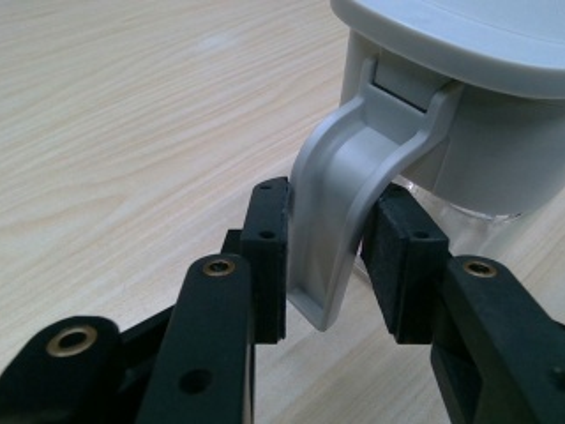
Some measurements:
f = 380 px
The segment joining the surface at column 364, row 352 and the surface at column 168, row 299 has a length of 8.4 cm.
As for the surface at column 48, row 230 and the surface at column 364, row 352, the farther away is the surface at column 48, row 230.
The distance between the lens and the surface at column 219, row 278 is 7.3 cm.
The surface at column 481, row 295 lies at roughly 6.5 cm from the camera.
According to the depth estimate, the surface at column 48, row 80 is 27.7 cm from the camera.
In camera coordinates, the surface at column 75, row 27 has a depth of 32.8 cm.
